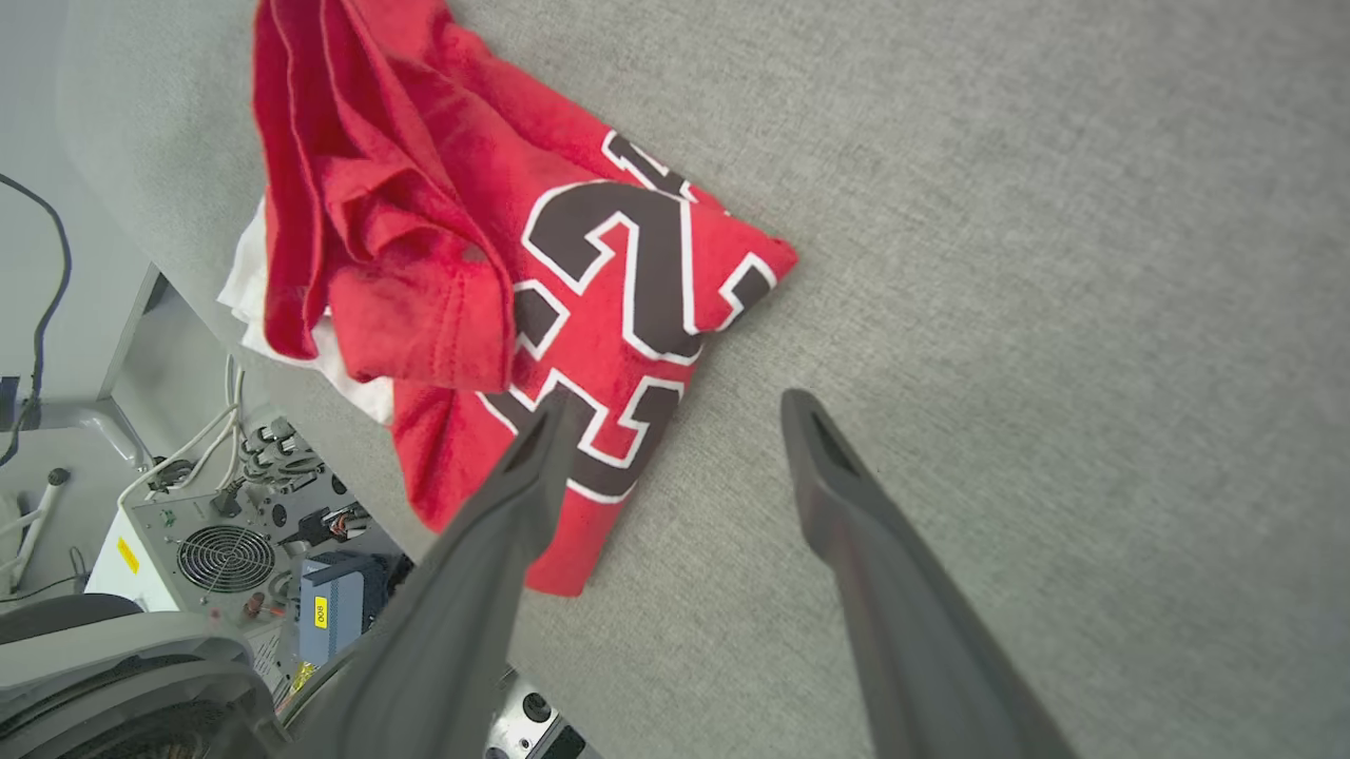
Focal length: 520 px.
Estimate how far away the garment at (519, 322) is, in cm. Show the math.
True size: about 14.5 cm
Endpoints: (262, 142), (665, 425)
Size in pixels = sqrt((665 - 262)^2 + (425 - 142)^2) = 492 px
Distance = focal length * true size / size in pixels = 520 * 14.5 / 492 = 15.3 cm
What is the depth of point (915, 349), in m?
0.14
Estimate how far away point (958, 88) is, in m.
0.14
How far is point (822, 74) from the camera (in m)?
0.15
